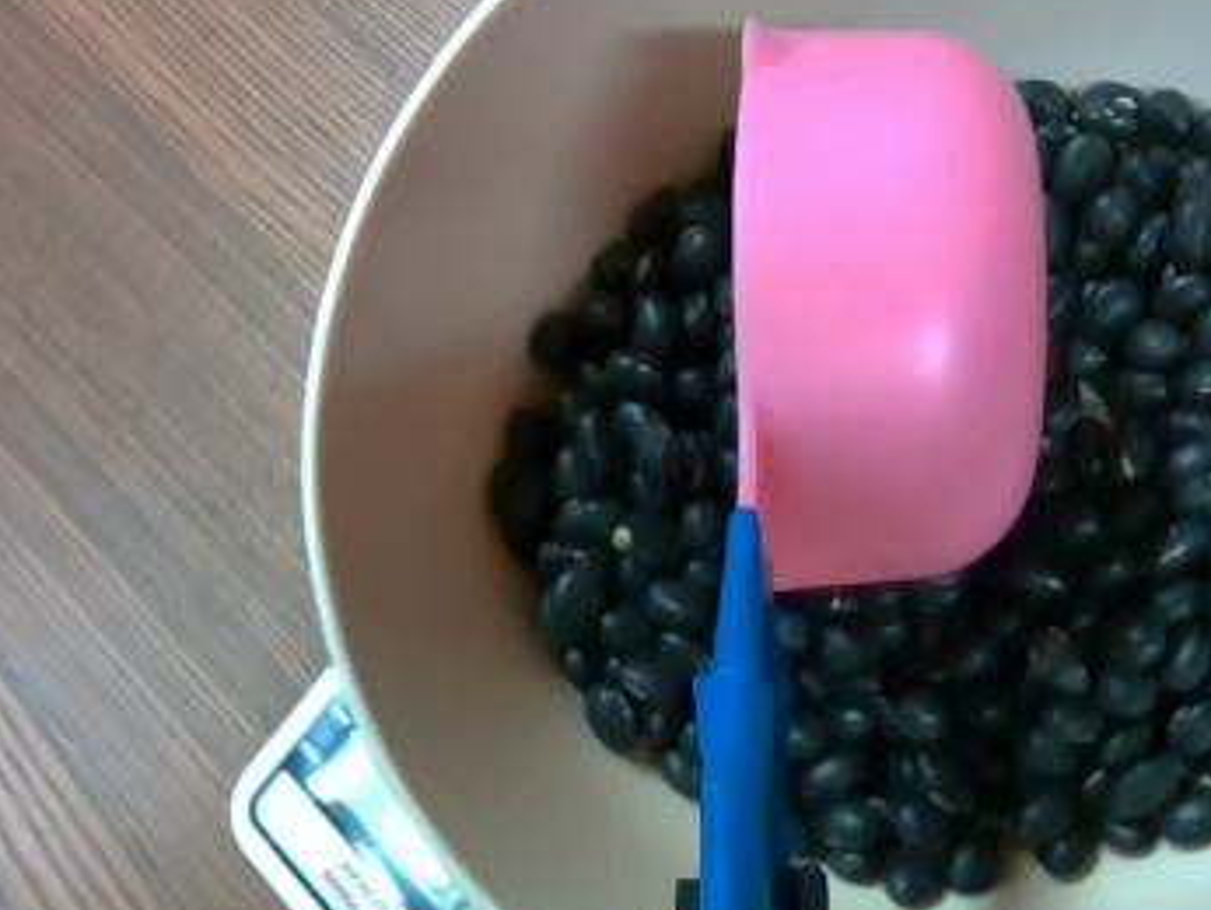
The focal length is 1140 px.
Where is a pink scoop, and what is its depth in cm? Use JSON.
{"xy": [887, 152], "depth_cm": 13.2}
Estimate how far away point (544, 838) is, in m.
0.15
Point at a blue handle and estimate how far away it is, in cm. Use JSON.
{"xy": [740, 691], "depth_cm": 9.4}
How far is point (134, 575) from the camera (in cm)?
27.0
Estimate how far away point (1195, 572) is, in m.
0.17
